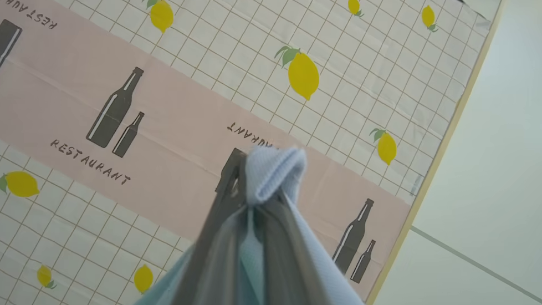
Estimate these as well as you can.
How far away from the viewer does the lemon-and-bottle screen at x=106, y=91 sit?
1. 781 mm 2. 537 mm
2
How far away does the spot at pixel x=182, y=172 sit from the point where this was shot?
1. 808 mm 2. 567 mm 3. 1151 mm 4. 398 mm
2
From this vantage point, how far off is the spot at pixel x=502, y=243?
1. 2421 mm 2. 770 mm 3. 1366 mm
2
